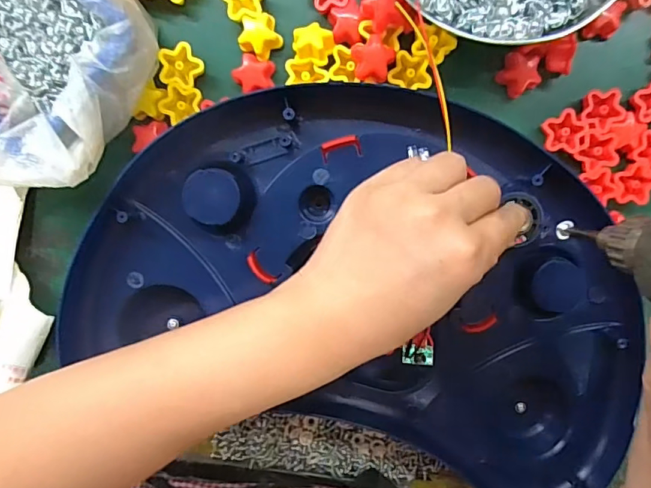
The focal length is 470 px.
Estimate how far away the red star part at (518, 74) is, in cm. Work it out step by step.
Edge pixels: (514, 50), (514, 99)
Physical size: about 3.0 cm
Apparent size = 99 - 50 = 49 px
Depth = focal length * physical size / apparent size = 470 * 3.0 / 49 = 28.8 cm
